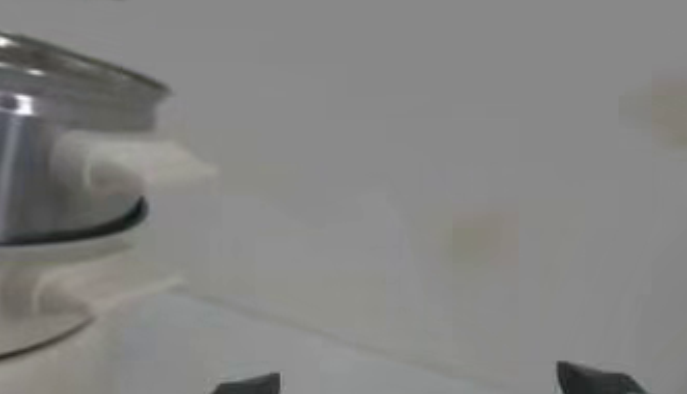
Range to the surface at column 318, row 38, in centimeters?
Around 68.4 centimeters
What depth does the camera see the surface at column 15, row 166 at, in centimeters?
Around 28.6 centimeters
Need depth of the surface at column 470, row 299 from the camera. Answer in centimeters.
Around 67.8 centimeters
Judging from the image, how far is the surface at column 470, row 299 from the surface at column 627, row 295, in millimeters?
Around 156 millimeters
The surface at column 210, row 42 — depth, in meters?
Around 0.705 meters
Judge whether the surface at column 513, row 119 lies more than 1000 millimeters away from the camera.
No
